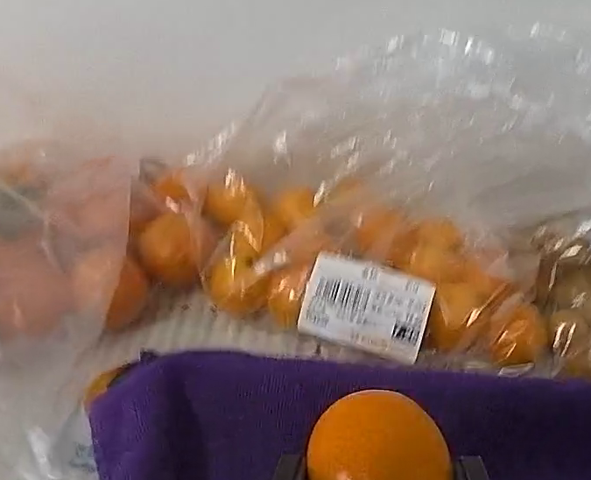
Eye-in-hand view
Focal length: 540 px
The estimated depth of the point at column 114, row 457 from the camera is 168 mm.
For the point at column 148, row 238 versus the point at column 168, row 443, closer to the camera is the point at column 168, row 443.
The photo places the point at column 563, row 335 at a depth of 236 mm.
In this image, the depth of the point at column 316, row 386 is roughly 195 mm.
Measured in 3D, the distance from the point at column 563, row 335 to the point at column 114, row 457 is 209 mm.
